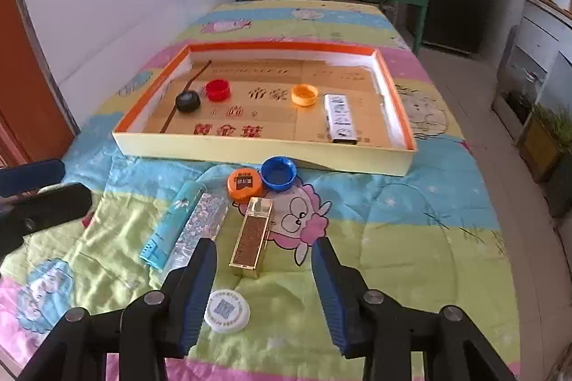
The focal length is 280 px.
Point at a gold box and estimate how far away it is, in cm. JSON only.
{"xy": [252, 238], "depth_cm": 19.0}
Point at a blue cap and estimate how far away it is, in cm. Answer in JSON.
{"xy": [278, 173], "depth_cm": 24.4}
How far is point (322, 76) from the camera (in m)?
0.358
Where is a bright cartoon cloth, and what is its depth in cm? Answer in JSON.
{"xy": [381, 241], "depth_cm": 19.8}
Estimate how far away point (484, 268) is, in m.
0.166
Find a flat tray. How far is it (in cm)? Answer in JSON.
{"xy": [260, 149], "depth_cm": 24.1}
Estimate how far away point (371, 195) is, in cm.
22.7
